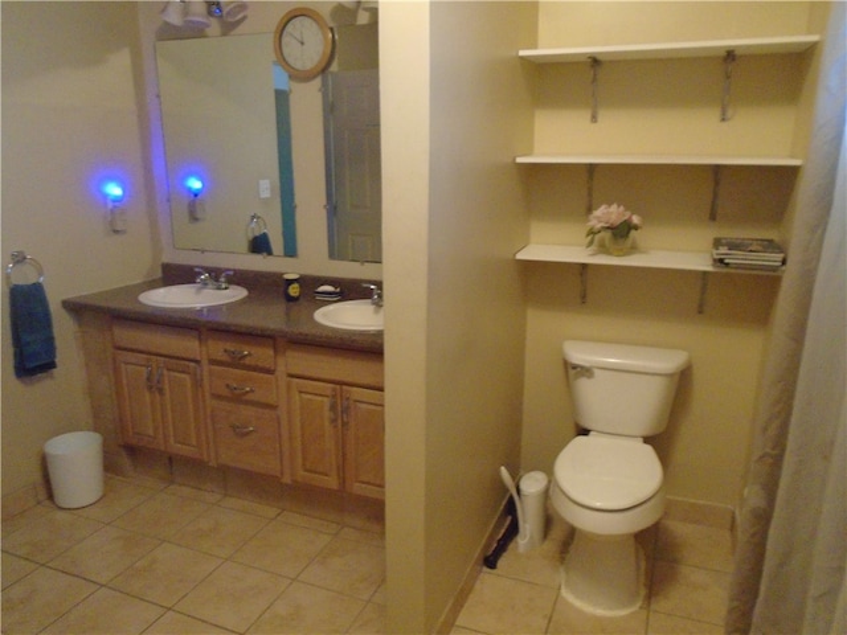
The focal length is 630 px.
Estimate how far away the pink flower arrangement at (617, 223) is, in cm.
226.4
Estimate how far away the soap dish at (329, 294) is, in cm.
276.0
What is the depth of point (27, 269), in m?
2.533
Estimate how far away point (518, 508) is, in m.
2.412
